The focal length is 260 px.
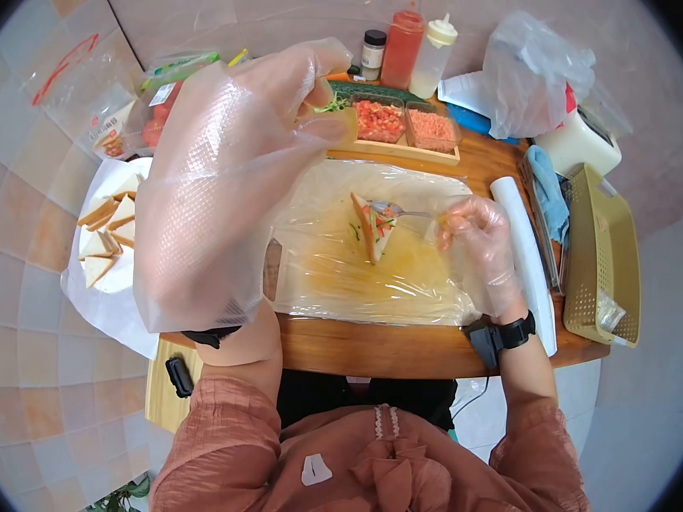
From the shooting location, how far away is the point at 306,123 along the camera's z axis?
0.118m

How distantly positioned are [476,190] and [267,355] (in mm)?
415

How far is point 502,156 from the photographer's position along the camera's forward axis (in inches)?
17.52

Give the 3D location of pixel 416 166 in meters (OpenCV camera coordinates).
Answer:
(0.126, -0.151, 0.412)

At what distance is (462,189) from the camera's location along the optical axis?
40.4 cm

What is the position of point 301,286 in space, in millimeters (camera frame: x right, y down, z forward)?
(-53, 40, 344)

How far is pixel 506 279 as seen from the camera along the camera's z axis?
0.858 ft

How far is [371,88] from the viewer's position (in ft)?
1.365

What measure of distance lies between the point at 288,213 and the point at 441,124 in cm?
30.5

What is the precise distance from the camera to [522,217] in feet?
1.158

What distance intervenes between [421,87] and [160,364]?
0.908 metres

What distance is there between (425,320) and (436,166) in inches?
10.15

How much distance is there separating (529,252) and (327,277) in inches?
12.55

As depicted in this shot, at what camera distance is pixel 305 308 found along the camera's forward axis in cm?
33.7

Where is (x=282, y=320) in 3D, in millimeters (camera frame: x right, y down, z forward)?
(-78, 86, 336)

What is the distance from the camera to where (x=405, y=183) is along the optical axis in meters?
0.393

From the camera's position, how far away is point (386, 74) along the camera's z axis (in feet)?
1.409

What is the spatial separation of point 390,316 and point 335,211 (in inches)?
6.52
